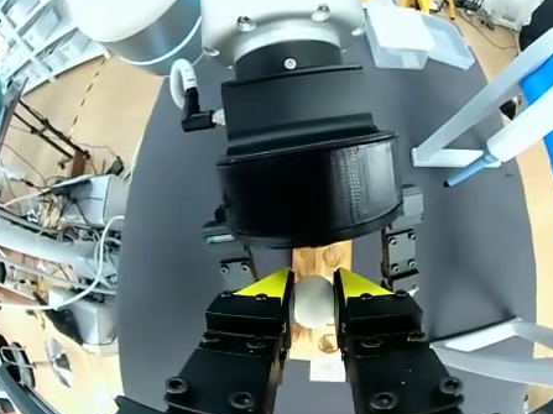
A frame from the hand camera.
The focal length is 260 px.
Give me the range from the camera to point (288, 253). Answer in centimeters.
34.7

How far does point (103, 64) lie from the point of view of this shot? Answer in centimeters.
181.8

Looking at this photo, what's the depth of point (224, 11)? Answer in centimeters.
9.5

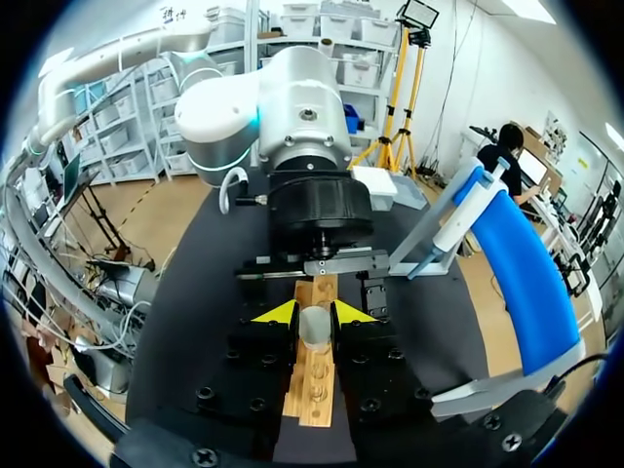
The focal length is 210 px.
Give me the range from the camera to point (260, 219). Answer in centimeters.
49.7

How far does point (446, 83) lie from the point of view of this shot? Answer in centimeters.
154.1

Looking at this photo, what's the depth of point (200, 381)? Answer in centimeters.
22.4

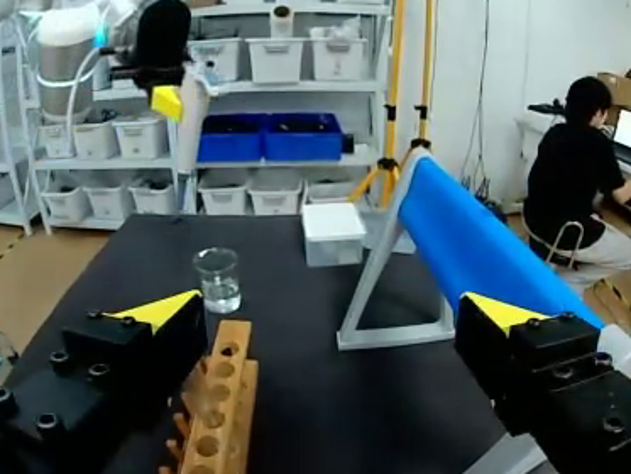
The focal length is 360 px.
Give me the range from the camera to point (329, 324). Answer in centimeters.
51.4

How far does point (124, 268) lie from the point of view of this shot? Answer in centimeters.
61.5

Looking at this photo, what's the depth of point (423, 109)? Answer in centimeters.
190.5

